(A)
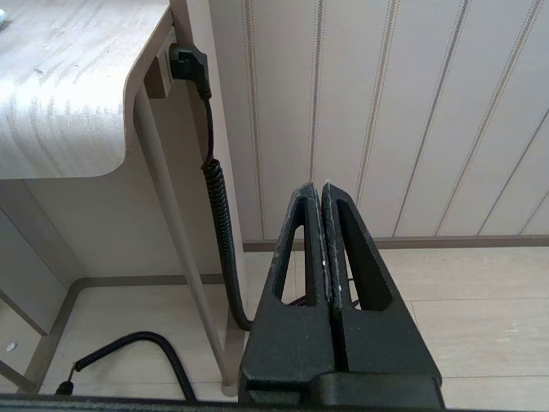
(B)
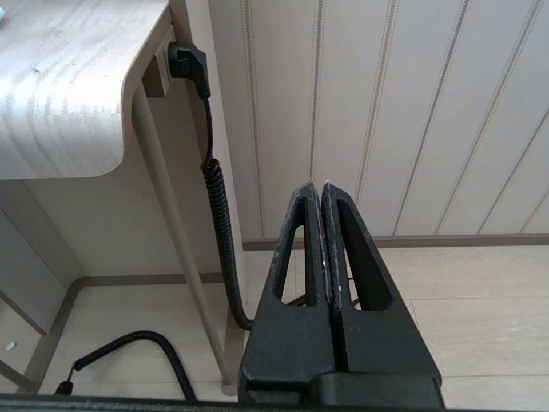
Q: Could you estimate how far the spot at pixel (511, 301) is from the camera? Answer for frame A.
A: The picture puts the spot at pixel (511, 301) at a depth of 1055 millimetres.
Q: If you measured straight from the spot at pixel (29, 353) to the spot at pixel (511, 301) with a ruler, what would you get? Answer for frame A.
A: The spot at pixel (29, 353) and the spot at pixel (511, 301) sit about 1385 millimetres from each other.
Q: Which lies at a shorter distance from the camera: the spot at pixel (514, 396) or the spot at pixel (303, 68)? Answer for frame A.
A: Of the spot at pixel (514, 396) and the spot at pixel (303, 68), the lower depth value goes to the spot at pixel (303, 68).
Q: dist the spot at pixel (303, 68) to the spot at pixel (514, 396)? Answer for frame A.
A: The spot at pixel (303, 68) and the spot at pixel (514, 396) sit about 951 millimetres from each other.
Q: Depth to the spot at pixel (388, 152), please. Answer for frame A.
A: Seen from the camera, the spot at pixel (388, 152) lies at a depth of 930 millimetres.
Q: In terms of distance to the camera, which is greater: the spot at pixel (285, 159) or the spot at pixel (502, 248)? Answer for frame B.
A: Of the spot at pixel (285, 159) and the spot at pixel (502, 248), the more remote from the camera is the spot at pixel (502, 248).
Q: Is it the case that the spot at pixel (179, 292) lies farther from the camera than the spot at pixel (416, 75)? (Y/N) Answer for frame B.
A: Y
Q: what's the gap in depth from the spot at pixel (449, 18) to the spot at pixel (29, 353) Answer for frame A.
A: From the camera, the spot at pixel (29, 353) is more distant than the spot at pixel (449, 18) by 345 millimetres.
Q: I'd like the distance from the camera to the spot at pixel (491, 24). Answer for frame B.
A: The distance from the camera to the spot at pixel (491, 24) is 685 millimetres.
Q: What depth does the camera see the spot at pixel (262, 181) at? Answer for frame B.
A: The estimated depth of the spot at pixel (262, 181) from the camera is 1010 millimetres.
